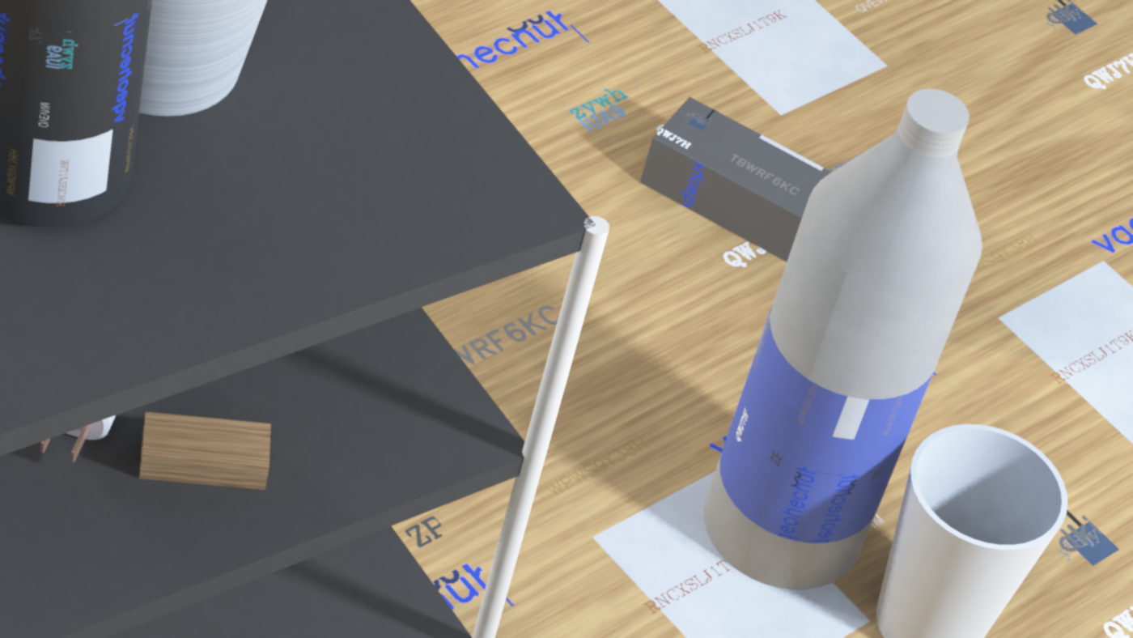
Prompt: How far apart are the block at x=205, y=451 and the spot at pixel x=200, y=2 in real space, point to point in m?
Response: About 0.20 metres.

Prompt: How far apart are the spot at pixel x=451, y=469 and the bottle at x=847, y=353 in real space, point to point in m?
Response: About 0.30 metres.

Prompt: How far apart are the cup at x=981, y=505 and the spot at pixel x=337, y=636 in real space, point to point in m?
Response: About 0.40 metres.

Prompt: How far apart are the spot at pixel x=290, y=372 and the spot at pixel x=775, y=265 in real space, point to point in m?
Response: About 0.57 metres.

Prompt: How far apart are the spot at pixel x=764, y=308 and the spot at pixel x=848, y=149 in real space, point to point in m?
Response: About 0.16 metres.

Prompt: How much farther into the scene does the spot at pixel x=848, y=149 lie than the block at x=205, y=451 in m?
Response: About 0.65 metres.

Prompt: Please report the distance between the lens and the cup at x=981, y=505. Report lengths in m.
Response: About 1.62 metres.

Prompt: Tell me whether the bottle at x=847, y=353 is closer to the camera than the spot at pixel x=200, y=2. Write 1 for yes and 0 for no.
Response: 0

